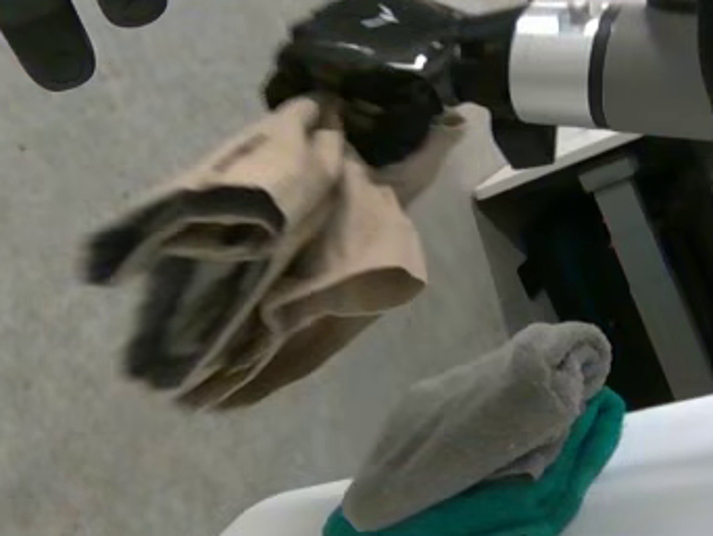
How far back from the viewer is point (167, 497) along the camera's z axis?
86.6cm

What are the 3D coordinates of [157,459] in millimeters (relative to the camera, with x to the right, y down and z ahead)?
(-210, 203, 870)

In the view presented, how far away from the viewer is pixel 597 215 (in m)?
1.89

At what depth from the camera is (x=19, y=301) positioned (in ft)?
2.60

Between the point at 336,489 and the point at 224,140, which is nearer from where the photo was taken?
the point at 336,489

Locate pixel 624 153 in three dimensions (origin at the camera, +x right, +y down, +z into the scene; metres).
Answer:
(0.539, -0.231, 1.631)

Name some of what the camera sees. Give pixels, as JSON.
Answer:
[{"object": "bunched beige cloth", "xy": [263, 268]}]

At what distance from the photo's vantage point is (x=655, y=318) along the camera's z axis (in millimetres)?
1679

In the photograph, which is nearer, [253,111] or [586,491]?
[586,491]

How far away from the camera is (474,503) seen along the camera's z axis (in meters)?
0.60

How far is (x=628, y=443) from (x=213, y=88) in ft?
2.46

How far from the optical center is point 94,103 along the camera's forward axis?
0.95 meters

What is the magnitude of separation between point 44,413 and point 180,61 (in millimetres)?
531

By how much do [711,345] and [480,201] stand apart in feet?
1.92

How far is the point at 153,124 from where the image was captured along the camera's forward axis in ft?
3.35

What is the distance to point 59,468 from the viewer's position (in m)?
0.77

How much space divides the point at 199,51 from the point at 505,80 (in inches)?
30.51
